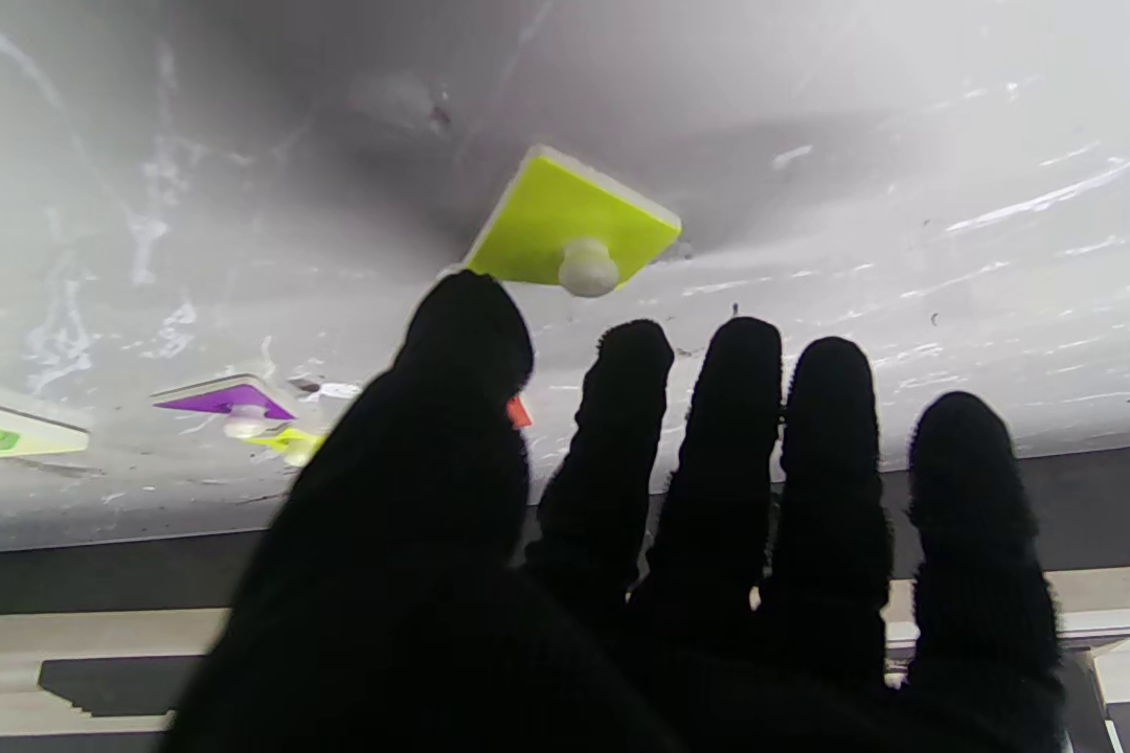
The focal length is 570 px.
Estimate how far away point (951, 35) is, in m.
0.091
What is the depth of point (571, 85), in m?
0.094
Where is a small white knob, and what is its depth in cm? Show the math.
Location: (590, 275)
Edges: (583, 237), (591, 298)
Span in the image = √((591 - 583)² + (298 - 237)²) = 62 px
Real span ≈ 1.3 cm
Depth = focal length · real span / span in the image = 570 · 1.3 / 62 = 12.0 cm
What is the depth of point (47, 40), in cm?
7.8
